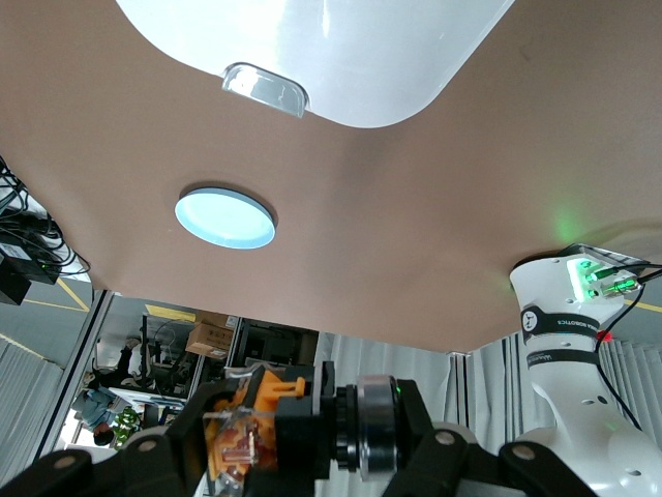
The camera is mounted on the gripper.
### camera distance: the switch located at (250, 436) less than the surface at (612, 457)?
Yes

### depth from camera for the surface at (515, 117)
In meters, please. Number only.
0.487

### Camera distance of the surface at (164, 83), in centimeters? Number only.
50.1

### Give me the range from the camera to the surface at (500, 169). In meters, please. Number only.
0.569

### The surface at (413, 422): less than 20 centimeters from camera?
Yes

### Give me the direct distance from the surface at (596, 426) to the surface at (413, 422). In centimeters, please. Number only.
60.9

